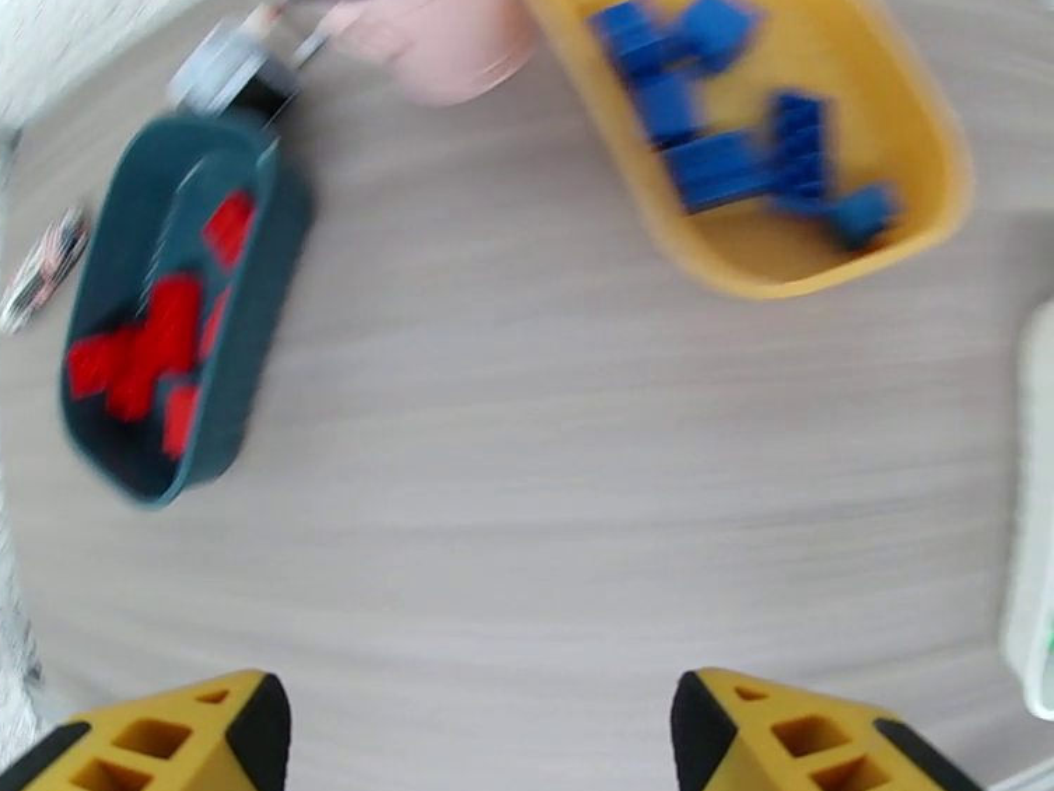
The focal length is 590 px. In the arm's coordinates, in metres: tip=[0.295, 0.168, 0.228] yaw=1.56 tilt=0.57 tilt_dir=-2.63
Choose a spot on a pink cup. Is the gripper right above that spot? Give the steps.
Pink cup: pixel (452, 41)
Where the gripper would land: (624, 516)
Gap right in the image ~ -0.067 m
Gap up in the image ~ 0.237 m
Image right, in the arm's axes = (cos(yaw), sin(yaw)) = (cos(1.56), sin(1.56)) = (0.011, 1.000)
Image up, in the arm's axes = (-sin(yaw), cos(yaw)) = (-1.000, 0.011)
Move = gap right * image right + gap up * image up = -0.067 * (0.011, 1.000) + 0.237 * (-1.000, 0.011) = (-0.238, -0.064) m
New position = tip + move = (0.295, 0.168) + (-0.238, -0.064) = (0.057, 0.104) m
Length of the move = sqrt((-0.238)**2 + (-0.064)**2) = 0.246 m
Lined up (within 0.02 m)? 0.246 >= 0.02, so no
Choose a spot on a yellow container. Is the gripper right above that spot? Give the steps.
Yellow container: pixel (826, 41)
Where the gripper would land: (624, 516)
Gap right in the image ~ 0.137 m
Gap up in the image ~ 0.261 m
Image right, in the arm's axes = (cos(yaw), sin(yaw)) = (cos(1.56), sin(1.56)) = (0.011, 1.000)
Image up, in the arm's axes = (-sin(yaw), cos(yaw)) = (-1.000, 0.011)
Move = gap right * image right + gap up * image up = 0.137 * (0.011, 1.000) + 0.261 * (-1.000, 0.011) = (-0.259, 0.140) m
New position = tip + move = (0.295, 0.168) + (-0.259, 0.140) = (0.036, 0.308) m
Length of the move = sqrt((-0.259)**2 + 0.140**2) = 0.294 m
Lined up (within 0.02 m)? 0.294 >= 0.02, so no
